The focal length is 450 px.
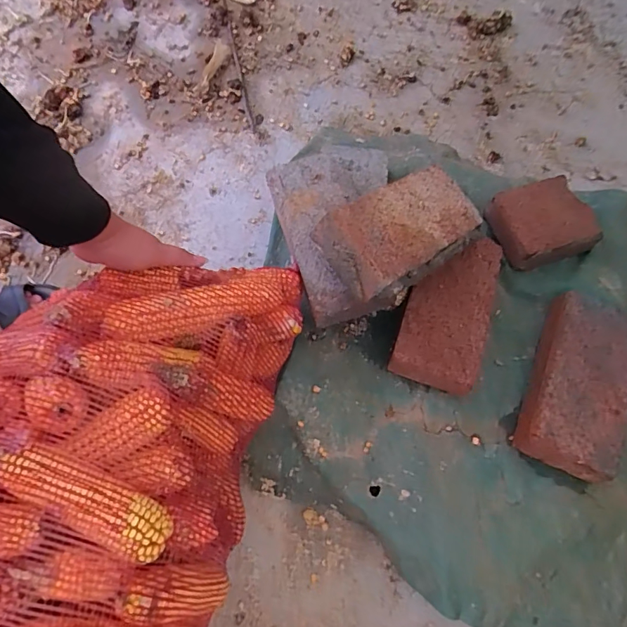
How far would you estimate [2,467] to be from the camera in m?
0.395

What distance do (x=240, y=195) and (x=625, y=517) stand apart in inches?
30.65

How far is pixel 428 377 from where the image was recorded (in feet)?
1.947

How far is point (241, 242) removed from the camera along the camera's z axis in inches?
32.18

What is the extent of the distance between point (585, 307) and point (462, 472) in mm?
289

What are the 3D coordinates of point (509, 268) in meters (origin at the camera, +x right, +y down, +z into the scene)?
(0.302, -0.070, 0.700)

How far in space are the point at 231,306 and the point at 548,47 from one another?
36.74 inches

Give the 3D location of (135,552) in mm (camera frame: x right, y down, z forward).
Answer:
(-158, 212, 403)

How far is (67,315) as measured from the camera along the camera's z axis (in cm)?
47.4

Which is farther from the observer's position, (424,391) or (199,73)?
(199,73)

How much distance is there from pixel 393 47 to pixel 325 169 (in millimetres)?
520

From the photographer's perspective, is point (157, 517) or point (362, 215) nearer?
point (157, 517)

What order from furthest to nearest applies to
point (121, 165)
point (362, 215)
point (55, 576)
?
point (121, 165) > point (362, 215) > point (55, 576)

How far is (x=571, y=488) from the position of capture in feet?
1.909

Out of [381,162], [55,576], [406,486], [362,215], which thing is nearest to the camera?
[55,576]

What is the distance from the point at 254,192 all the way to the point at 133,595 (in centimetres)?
65.5

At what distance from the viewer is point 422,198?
59.4cm

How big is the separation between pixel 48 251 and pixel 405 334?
2.130ft

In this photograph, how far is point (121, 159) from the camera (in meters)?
0.878

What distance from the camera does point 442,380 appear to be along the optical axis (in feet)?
1.924

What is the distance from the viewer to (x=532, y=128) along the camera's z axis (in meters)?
0.895

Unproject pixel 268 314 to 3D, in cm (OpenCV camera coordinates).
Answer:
(-5.6, 0.1, 55.9)

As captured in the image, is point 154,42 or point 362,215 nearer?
point 362,215
